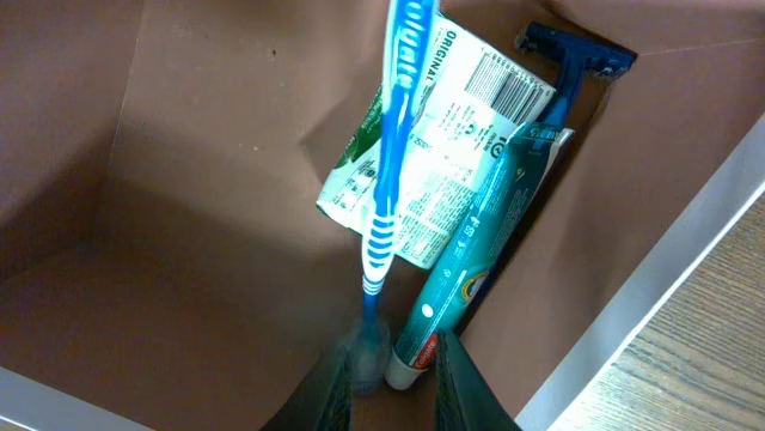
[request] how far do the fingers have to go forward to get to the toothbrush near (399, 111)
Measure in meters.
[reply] 0.054 m more.
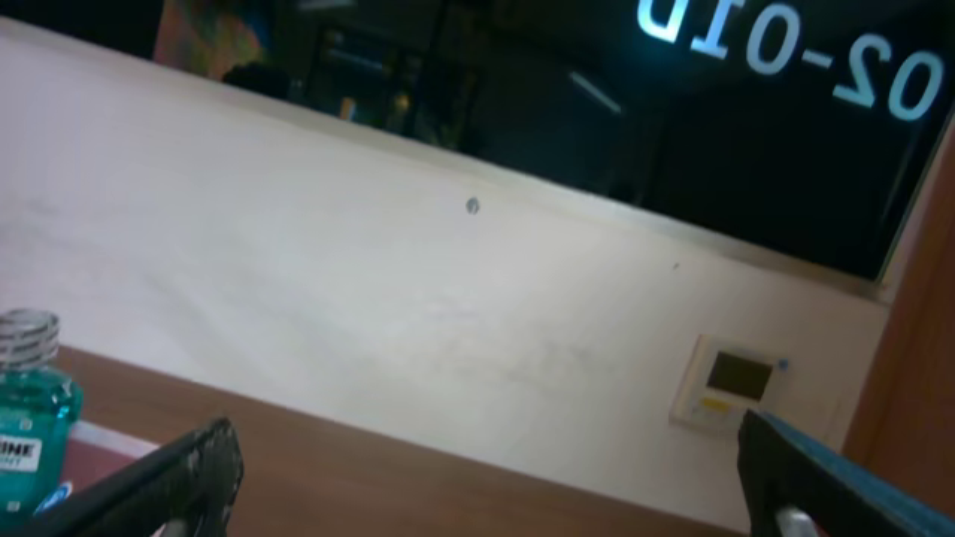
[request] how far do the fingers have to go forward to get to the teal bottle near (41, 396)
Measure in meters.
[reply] 0.187 m more.
